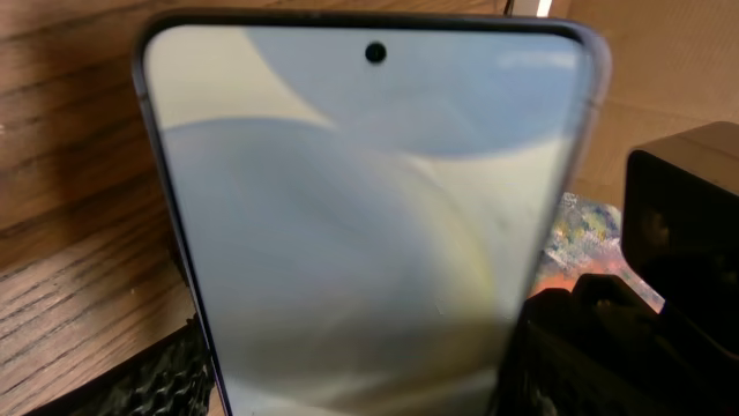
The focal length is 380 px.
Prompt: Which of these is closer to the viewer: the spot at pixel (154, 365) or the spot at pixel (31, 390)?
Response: the spot at pixel (154, 365)

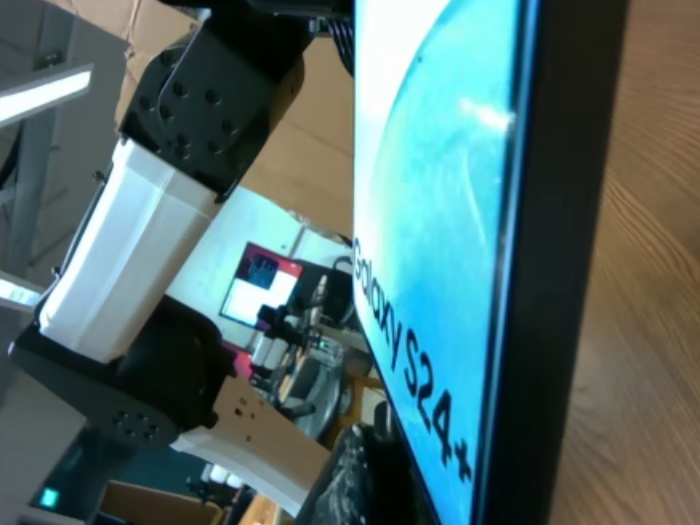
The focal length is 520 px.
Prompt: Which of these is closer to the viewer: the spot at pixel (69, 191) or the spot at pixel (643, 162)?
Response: the spot at pixel (643, 162)

